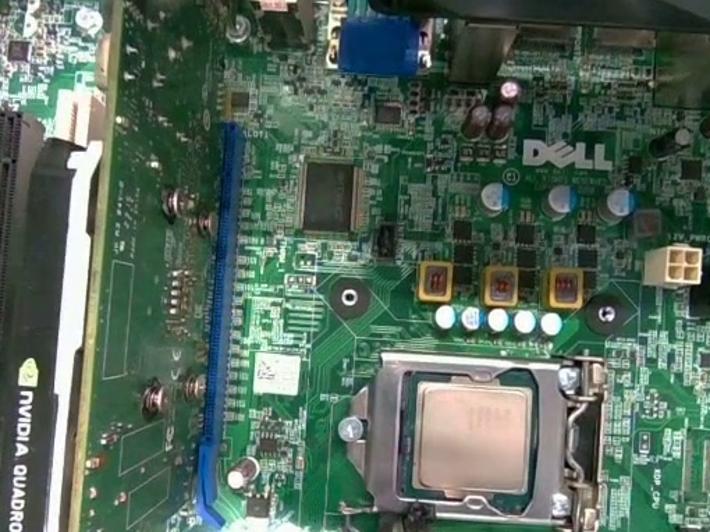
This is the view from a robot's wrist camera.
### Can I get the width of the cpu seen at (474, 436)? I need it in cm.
~3.2 cm

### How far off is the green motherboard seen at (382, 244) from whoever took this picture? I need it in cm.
~15.8 cm

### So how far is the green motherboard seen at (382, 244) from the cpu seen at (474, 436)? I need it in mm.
~60 mm

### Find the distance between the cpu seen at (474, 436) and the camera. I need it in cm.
~15.5 cm

